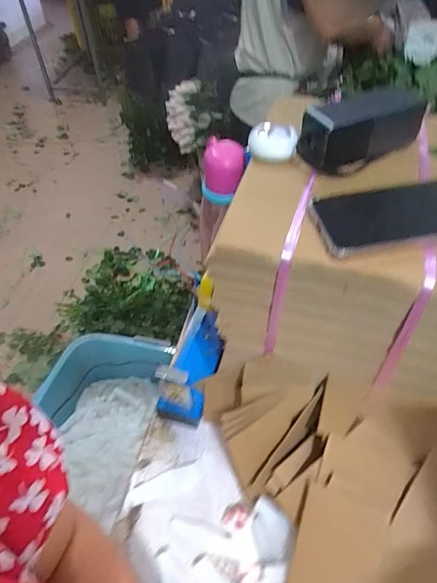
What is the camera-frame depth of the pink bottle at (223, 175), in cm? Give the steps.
Opposite edges: (228, 138), (217, 205)
Real size parallel to the image plane ≈ 9.1 cm
Size in the image = √((228 - 217)² + (205 - 138)²) = 68 px
Focal length ≈ 410 px
Distance from the camera = focal length × real size / size in the image = 410 × 9.1 / 68 = 54.9 cm
